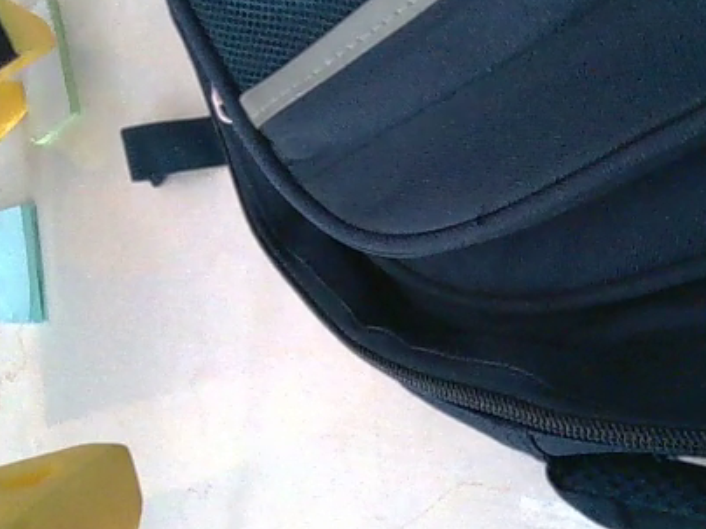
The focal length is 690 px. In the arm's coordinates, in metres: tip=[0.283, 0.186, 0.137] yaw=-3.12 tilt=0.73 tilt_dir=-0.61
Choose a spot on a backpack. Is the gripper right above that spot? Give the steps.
Backpack: at (603, 117)
Going straight down, the gripper lands at: (633, 375)
Error right in the picture: about 0.000 m
Error up in the picture: about 0.054 m
Picture right, in the arm's axes = (cos(yaw), sin(yaw)) = (cos(-3.12), sin(-3.12)) = (-1.000, -0.022)
Picture up, in the arm's axes = (-sin(yaw), cos(yaw)) = (0.022, -1.000)
Move = error right * picture right + error up * picture up = 0.000 * (-1.000, -0.022) + 0.054 * (0.022, -1.000) = (0.001, -0.054) m
New position = tip + move = (0.283, 0.186) + (0.001, -0.054) = (0.284, 0.132) m
Length of the move = sqrt(0.001^2 + (-0.054)^2) = 0.054 m
Lined up (within 0.02 m)? 0.054 >= 0.02, so no
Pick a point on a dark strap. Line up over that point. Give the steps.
Dark strap: at (159, 149)
Going straight down, the gripper lands at: (633, 375)
Error right in the picture: about -0.239 m
Error up in the picture: about 0.059 m
Picture right, in the arm's axes = (cos(yaw), sin(yaw)) = (cos(-3.12), sin(-3.12)) = (-1.000, -0.022)
Picture up, in the arm's axes = (-sin(yaw), cos(yaw)) = (0.022, -1.000)
Move = error right * picture right + error up * picture up = -0.239 * (-1.000, -0.022) + 0.059 * (0.022, -1.000) = (0.240, -0.054) m
New position = tip + move = (0.283, 0.186) + (0.240, -0.054) = (0.523, 0.132) m
Length of the move = sqrt(0.240^2 + (-0.054)^2) = 0.246 m
Lined up before the move (within 0.02 m)? 0.246 >= 0.02, so no
